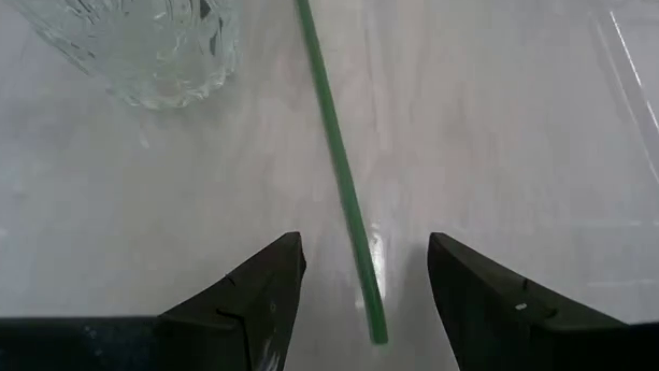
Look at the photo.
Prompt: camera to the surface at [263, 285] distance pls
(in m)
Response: 0.069

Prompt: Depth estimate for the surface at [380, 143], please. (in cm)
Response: 12.1

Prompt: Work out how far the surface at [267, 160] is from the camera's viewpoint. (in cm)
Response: 11.6

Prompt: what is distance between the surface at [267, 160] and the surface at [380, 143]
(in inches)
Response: 1.5

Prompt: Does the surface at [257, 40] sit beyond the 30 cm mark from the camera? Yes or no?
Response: No.

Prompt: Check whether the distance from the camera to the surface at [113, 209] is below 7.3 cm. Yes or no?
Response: No.

